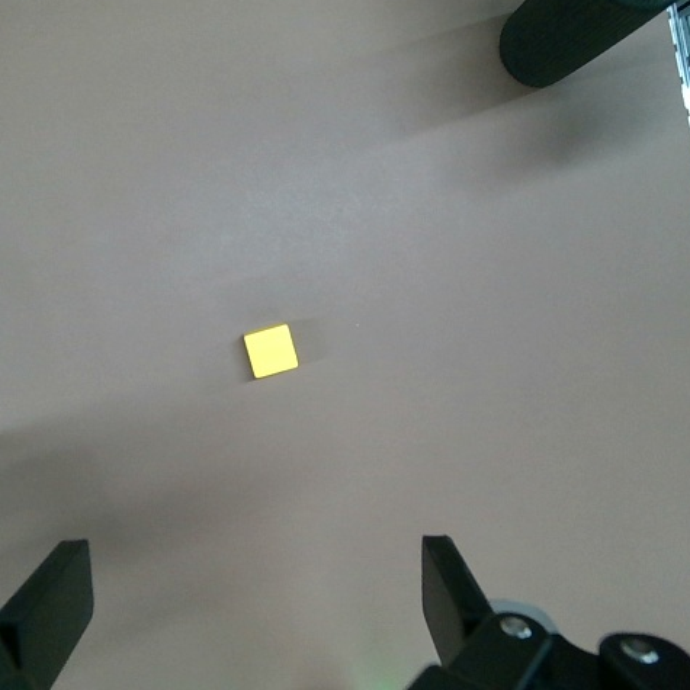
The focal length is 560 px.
depth of the yellow block	629 millimeters.
gripper opening for the yellow block	50 millimeters.
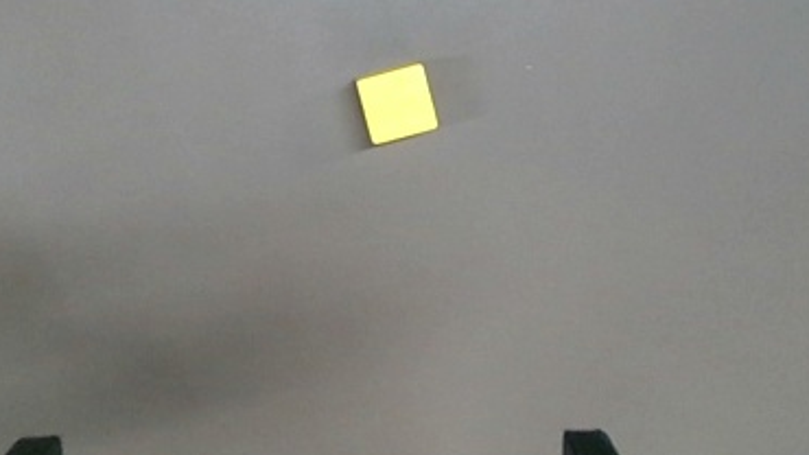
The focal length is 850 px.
depth of the yellow block	629 millimeters.
